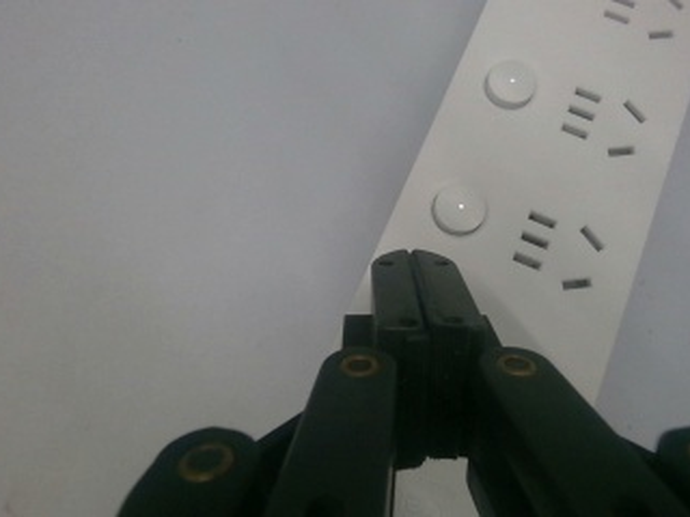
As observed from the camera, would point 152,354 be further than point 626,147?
Yes

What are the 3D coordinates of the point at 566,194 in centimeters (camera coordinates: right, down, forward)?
(6.0, -1.7, 12.5)

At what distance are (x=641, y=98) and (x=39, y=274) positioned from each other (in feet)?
0.639

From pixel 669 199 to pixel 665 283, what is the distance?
30mm

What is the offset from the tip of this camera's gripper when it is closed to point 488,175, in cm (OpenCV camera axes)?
(2.7, -3.1, 1.5)

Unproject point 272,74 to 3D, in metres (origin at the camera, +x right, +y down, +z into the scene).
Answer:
(-0.026, -0.068, 0.172)

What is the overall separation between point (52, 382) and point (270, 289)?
73 mm

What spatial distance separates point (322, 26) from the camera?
176 millimetres

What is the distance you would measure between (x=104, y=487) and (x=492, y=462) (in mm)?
128

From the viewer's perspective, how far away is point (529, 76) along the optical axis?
13.2 centimetres

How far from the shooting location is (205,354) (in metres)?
0.150

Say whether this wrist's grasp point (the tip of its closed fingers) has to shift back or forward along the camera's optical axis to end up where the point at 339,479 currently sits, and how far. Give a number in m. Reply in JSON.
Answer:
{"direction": "back", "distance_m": 0.063}

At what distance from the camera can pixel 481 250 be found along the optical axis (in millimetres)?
122

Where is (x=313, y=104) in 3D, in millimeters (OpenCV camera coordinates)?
(-11, -56, 169)

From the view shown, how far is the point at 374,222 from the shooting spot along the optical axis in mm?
159

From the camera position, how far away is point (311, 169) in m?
0.163

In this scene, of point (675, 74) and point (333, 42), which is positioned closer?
point (675, 74)

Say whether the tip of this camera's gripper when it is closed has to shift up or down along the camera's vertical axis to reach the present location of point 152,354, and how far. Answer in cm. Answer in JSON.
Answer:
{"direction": "down", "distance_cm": 2.2}

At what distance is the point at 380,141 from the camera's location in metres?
0.165

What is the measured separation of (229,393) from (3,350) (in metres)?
0.074

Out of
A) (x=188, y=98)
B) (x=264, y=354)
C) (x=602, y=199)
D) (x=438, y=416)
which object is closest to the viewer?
(x=438, y=416)

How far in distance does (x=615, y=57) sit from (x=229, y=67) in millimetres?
128

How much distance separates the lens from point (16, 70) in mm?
174

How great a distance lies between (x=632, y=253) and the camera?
12.1 centimetres

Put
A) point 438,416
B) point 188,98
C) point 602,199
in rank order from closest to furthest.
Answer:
point 438,416 < point 602,199 < point 188,98

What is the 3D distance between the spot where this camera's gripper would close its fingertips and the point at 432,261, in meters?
0.018
